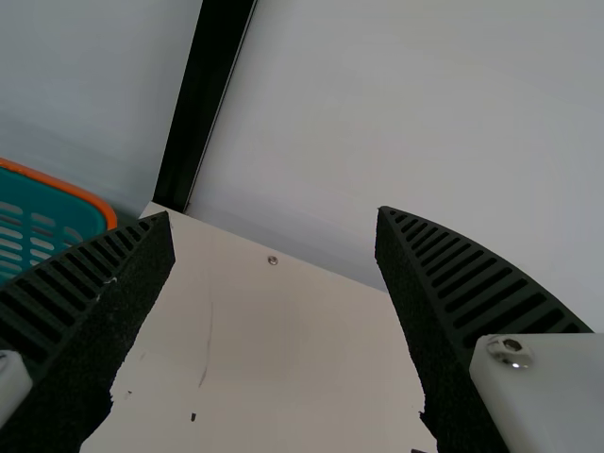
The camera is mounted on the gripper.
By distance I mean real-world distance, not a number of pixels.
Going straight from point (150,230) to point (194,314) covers 0.304 meters.
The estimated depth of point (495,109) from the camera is 0.413 meters.
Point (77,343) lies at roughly 0.078 meters from the camera.
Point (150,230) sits 0.116 meters from the camera.
